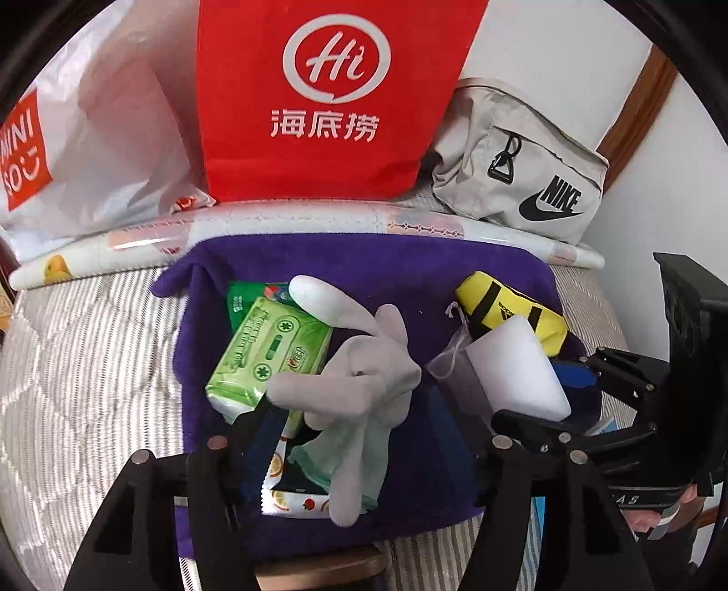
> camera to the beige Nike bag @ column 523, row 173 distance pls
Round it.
10 inches.
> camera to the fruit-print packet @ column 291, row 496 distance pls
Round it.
5 inches.
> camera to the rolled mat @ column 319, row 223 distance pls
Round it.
8 inches.
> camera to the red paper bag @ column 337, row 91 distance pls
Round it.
7 inches.
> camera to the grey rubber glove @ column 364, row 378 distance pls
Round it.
5 inches.
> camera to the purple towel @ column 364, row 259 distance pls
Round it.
9 inches.
